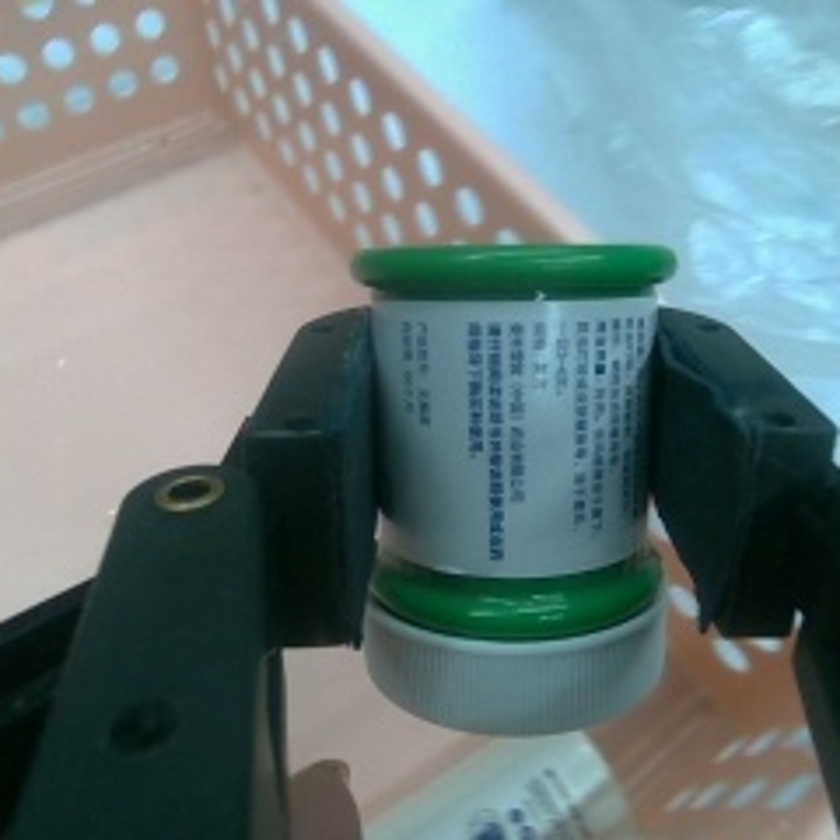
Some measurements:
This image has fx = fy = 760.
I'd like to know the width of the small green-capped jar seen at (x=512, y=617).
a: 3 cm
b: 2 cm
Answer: a: 3 cm
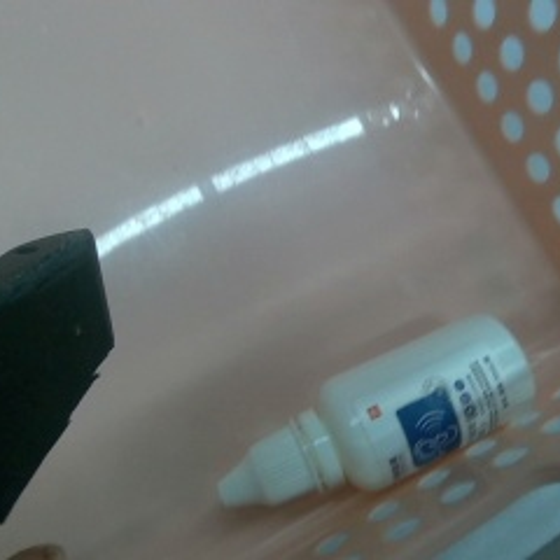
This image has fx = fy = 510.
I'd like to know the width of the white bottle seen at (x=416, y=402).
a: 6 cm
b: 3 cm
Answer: b: 3 cm
